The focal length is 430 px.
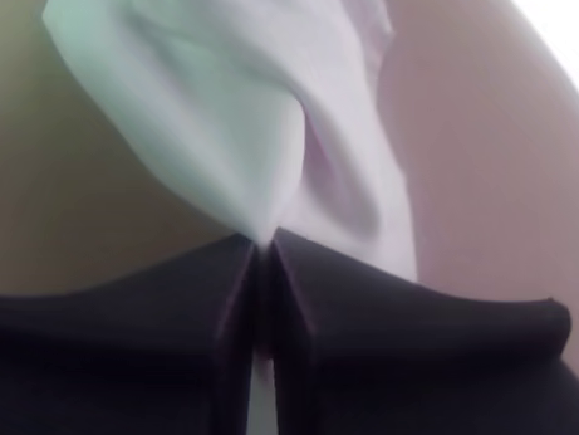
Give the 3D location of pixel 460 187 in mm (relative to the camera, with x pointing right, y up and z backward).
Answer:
(132, 19, -317)

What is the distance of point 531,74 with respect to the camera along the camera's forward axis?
14.03 inches

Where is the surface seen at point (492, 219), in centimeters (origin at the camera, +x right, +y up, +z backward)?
(15.9, -0.8, -31.4)

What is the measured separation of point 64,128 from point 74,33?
7.8 cm

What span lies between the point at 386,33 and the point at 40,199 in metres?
0.314

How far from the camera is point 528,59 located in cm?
36.0

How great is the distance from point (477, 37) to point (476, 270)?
0.725 feet

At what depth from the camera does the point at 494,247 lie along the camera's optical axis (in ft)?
1.011

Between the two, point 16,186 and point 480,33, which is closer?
point 16,186

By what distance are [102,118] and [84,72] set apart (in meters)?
0.039

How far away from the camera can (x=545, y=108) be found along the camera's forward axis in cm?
34.8

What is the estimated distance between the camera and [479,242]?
30.8 cm

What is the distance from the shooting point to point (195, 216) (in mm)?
291

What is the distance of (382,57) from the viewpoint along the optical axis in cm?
33.9

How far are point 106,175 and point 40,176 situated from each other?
0.176 ft

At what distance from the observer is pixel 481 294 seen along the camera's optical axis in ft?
0.977

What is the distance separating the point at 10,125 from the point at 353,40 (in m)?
0.291

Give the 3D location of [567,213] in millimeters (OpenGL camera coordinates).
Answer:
(242, -9, -323)

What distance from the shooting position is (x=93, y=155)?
11.50 inches
